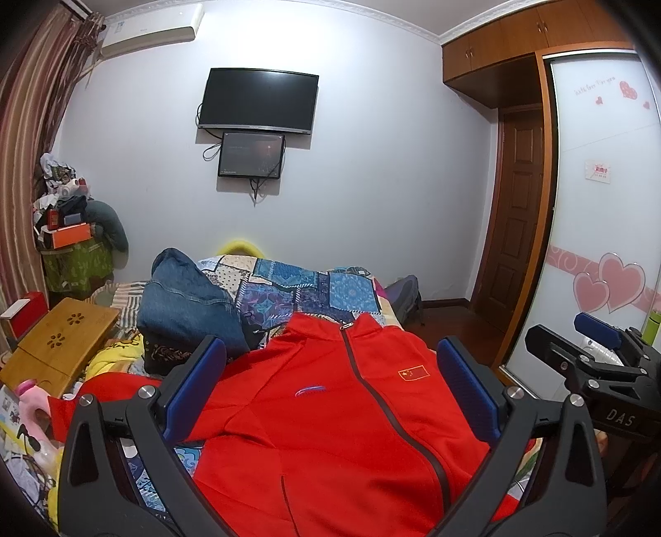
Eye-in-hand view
- What's the range from the camera to the point at (278,215) in metres? No need to be exact.
- 1.6 m
- Report the point-to-point distance between the point at (313,363) and the point at (278,215). Give it in metres. No need to be exact.
- 1.3 m
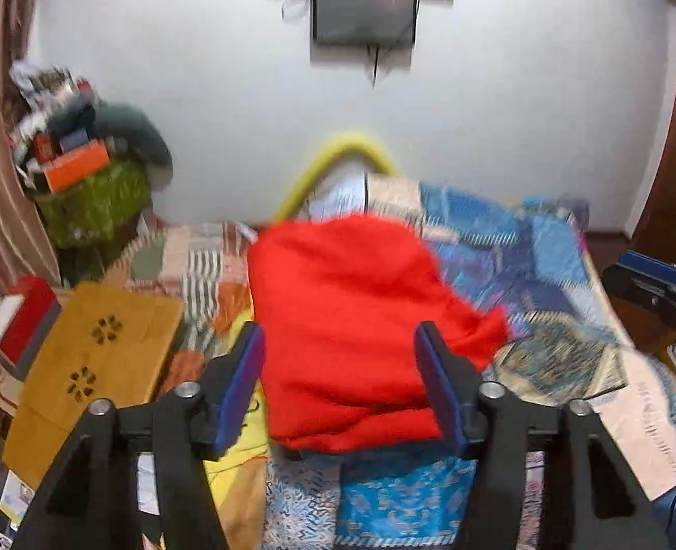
- What's the range from the camera to the point at (313,1) in metres? No need to be exact.
- 0.8 m
- Report the point-to-point distance between the point at (192,263) and the point at (313,1). Give it in metres. No need to be exact.
- 1.0 m
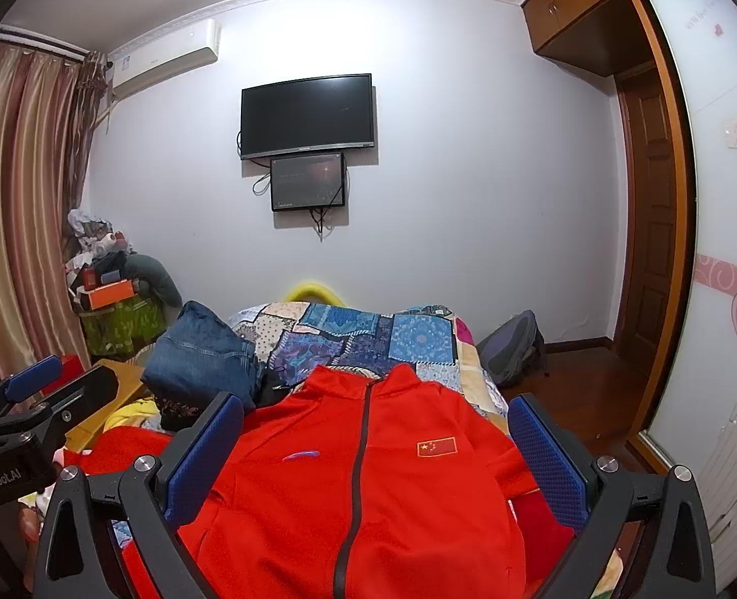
- What's the range from the camera to the point at (154,109) in metres? No need to be exact.
- 1.4 m
- Report the point-to-point distance between the point at (584,262) and the point at (419,83). Give it in metres. No need to be exact.
- 1.5 m
